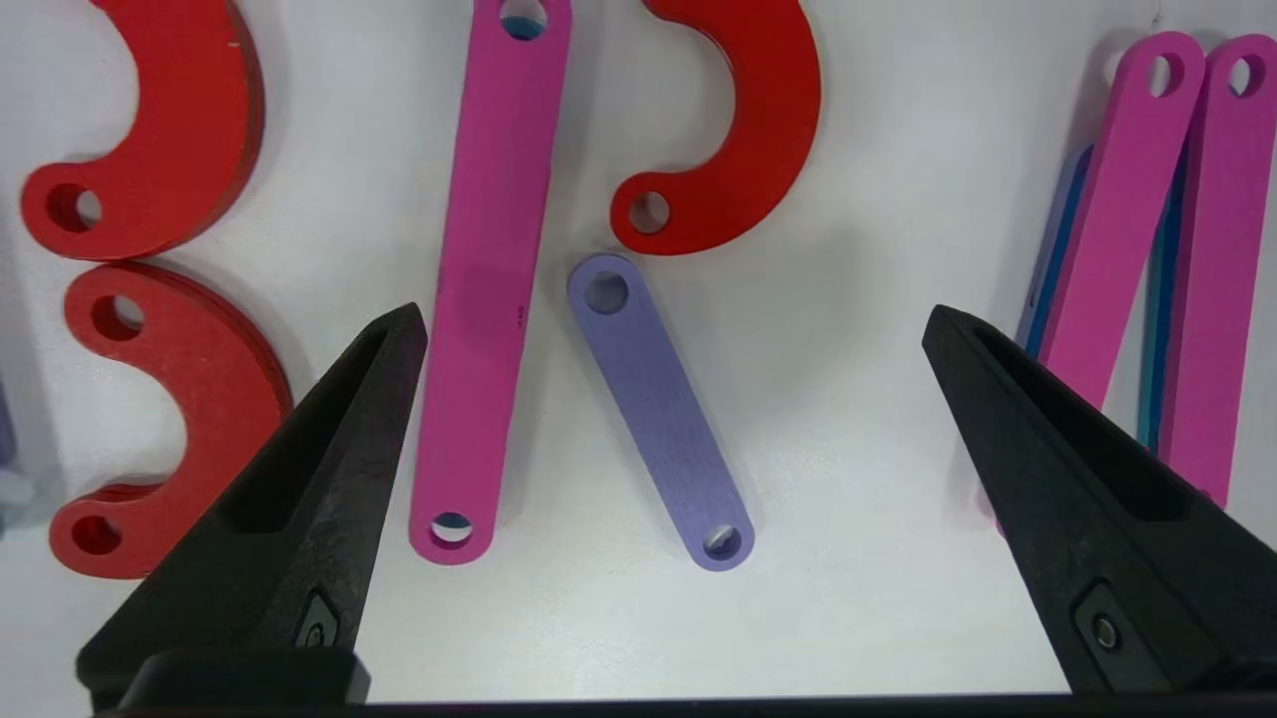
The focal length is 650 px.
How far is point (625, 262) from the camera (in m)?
0.145
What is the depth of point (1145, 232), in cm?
15.5
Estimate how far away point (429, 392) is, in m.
0.141
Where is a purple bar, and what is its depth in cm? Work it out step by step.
Location: (658, 409)
Edge pixels: (628, 427), (695, 396)
Size in pixels = sqrt((695 - 628)^2 + (427 - 396)^2) = 74 px
Physical size ≈ 1.8 cm
Depth = focal length * physical size / size in pixels = 650 * 1.8 / 74 = 15.8 cm
